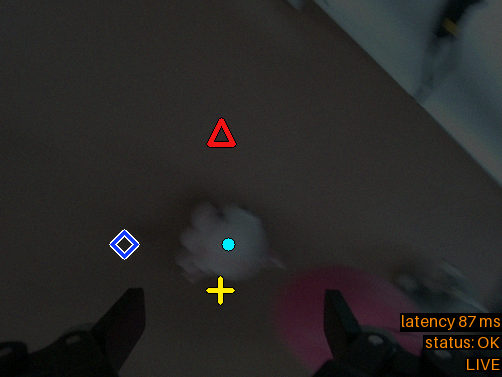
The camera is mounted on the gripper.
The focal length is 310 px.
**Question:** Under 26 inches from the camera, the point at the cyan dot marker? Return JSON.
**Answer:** {"estimate": true}

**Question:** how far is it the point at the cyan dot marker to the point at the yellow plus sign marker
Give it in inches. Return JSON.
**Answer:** {"estimate_in": 9.5}

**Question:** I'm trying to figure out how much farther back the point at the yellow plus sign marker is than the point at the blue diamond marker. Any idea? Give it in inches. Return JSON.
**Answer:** {"estimate_in": 4.0}

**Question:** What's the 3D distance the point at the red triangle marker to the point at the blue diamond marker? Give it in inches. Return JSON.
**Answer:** {"estimate_in": 10.3}

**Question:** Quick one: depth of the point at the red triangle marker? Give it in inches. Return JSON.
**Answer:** {"estimate_in": 21.8}

